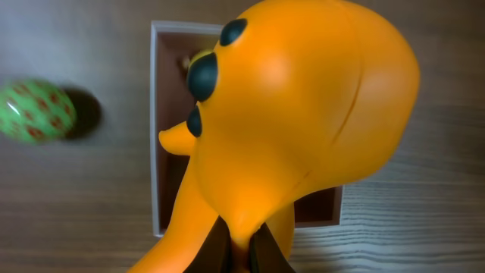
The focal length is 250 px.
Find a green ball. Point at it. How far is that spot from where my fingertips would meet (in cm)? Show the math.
Where the fingertips would meet: pixel (241, 224), depth: about 9.5 cm
Green ball: pixel (38, 112), depth: about 23.0 cm
Forward = object depth - fingertip depth = 23.0 - 9.5 = 13.5 cm
Right of the fingertips: about -19.3 cm
Down from the fingertips: about -5.7 cm
Straight-line distance = sqrt(forward^2 + right^2 + down^2) = sqrt(13.5^2 + (-19.3)^2 + (-5.7)^2) = 24.2 cm
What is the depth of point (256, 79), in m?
0.062
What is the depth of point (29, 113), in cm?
22.6
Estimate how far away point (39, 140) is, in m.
0.242
